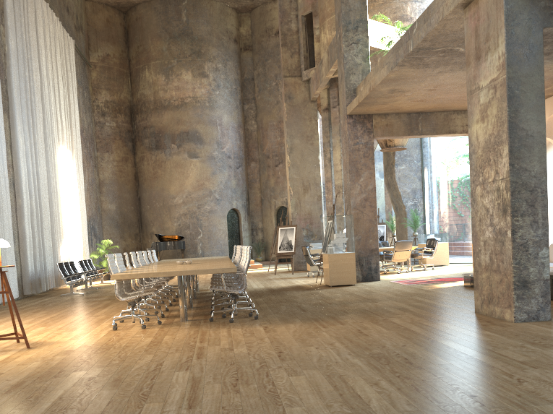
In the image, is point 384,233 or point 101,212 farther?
point 101,212

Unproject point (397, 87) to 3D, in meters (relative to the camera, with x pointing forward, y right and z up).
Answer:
(12.35, 2.29, 2.25)

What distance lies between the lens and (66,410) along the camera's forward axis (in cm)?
427

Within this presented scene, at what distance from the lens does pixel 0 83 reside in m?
15.2

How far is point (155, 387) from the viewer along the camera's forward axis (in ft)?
15.8

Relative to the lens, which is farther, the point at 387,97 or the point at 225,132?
the point at 225,132

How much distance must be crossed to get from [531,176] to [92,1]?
25035 millimetres

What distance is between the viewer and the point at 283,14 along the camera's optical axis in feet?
72.4

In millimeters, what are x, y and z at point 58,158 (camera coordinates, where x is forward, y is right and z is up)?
(19985, -6691, 1449)

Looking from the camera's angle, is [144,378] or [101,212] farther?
[101,212]

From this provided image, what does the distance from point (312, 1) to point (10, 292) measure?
54.0 feet

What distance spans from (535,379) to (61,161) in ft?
59.8

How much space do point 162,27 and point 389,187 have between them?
12550 millimetres

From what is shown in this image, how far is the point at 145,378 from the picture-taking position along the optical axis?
5.18 m

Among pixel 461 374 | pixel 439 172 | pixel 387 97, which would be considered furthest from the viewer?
pixel 439 172

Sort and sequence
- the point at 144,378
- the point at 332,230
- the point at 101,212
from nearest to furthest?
the point at 144,378 < the point at 101,212 < the point at 332,230

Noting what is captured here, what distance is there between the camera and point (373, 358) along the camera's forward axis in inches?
214

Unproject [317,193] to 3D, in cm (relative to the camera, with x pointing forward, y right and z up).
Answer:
(2173, 140, 42)

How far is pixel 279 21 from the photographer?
72.6 feet

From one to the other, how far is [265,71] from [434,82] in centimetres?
1798

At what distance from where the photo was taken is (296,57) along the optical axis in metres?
22.0

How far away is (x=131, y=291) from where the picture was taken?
31.5 feet

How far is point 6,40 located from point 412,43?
35.4ft
